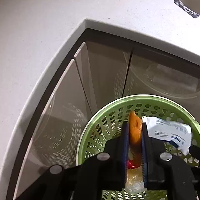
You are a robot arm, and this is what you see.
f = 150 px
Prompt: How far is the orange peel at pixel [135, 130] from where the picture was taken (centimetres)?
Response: ~11 centimetres

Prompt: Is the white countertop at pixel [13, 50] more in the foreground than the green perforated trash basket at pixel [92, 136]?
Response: yes

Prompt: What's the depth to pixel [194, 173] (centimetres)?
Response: ~6 centimetres

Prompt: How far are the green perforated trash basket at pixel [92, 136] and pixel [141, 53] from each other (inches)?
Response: ~7 inches

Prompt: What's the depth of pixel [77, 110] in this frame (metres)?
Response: ~0.33 metres

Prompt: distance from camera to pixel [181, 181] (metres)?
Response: ~0.05 metres

